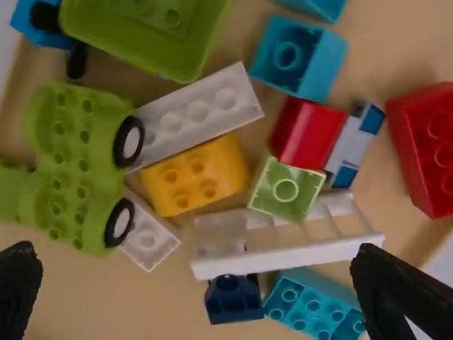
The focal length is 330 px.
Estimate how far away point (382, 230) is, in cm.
19.8
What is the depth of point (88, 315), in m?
0.239
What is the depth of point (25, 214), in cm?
18.4
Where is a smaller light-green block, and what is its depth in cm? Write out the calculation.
Location: (287, 190)
Opposite edges: (255, 180), (315, 198)
Size in the image = sqrt((315 - 255)**2 + (198 - 180)**2) = 63 px
True size ~ 3.4 cm
Depth = focal length * true size / size in the image = 330 * 3.4 / 63 = 17.8 cm
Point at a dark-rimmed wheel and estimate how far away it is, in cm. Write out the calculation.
Location: (122, 216)
Opposite edges: (110, 247), (128, 200)
Size in the image = sqrt((128 - 110)**2 + (247 - 200)**2) = 50 px
True size ~ 2.7 cm
Depth = focal length * true size / size in the image = 330 * 2.7 / 50 = 17.8 cm
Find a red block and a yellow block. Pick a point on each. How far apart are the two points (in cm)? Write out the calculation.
Red block: pixel (305, 133), depth ~ 16.1 cm
Yellow block: pixel (208, 172), depth ~ 17.9 cm
Offset in the image plane ~ 5.2 cm
Depth offset = 17.9 - 16.1 = 1.8 cm
Total distance = sqrt(offset in the image plane**2 + depth offset**2) = sqrt(5.2**2 + 1.8**2) = 5.5 cm
